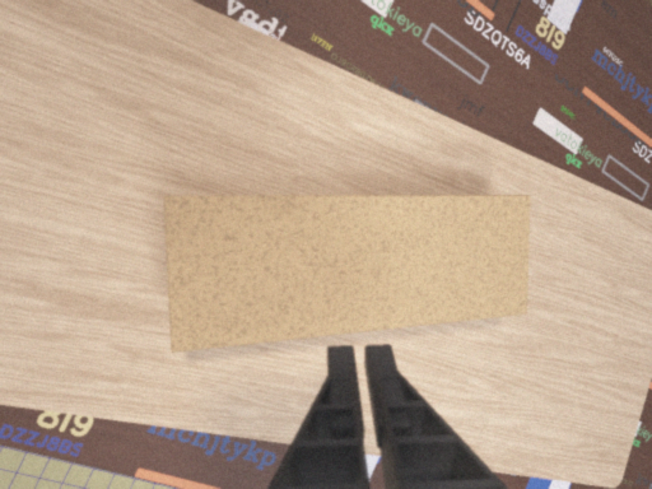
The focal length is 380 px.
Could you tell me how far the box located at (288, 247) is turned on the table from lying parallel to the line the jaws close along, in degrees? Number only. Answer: 1
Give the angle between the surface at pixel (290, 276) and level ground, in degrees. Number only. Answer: 0
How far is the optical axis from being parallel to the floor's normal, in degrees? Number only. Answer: 17
